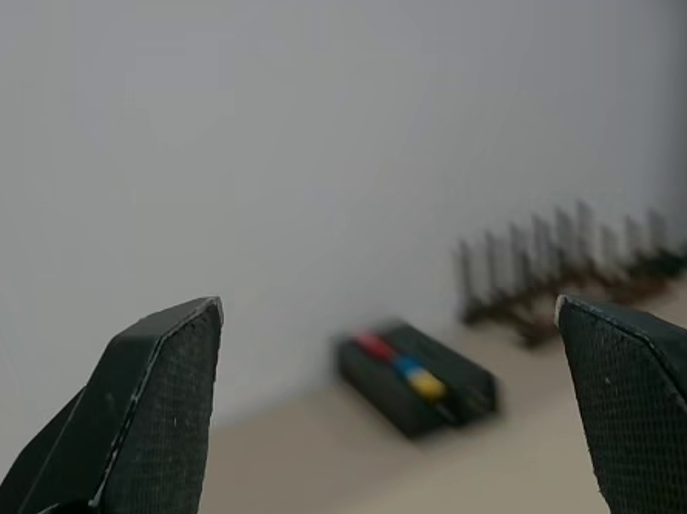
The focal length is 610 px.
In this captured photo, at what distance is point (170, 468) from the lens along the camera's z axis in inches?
2.98

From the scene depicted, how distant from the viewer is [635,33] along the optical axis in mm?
829

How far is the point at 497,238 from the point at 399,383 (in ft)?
1.01

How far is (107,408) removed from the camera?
0.220ft

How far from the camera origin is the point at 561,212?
816 mm

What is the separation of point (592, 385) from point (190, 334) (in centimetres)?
6.2

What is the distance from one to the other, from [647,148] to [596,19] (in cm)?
20.7

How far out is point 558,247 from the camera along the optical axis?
32.37 inches

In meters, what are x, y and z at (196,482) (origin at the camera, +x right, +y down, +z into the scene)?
(-0.022, 0.034, 0.089)

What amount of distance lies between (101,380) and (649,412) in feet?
0.22

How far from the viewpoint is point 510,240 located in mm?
779

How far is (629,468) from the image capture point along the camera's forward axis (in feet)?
0.27

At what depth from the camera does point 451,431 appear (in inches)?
19.74

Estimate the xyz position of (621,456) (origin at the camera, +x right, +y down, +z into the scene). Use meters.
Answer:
(0.039, 0.028, 0.084)

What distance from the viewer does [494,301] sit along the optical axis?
750mm

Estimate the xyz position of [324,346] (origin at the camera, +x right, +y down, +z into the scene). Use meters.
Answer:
(-0.021, 0.098, 0.664)

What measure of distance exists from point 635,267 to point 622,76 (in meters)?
0.27
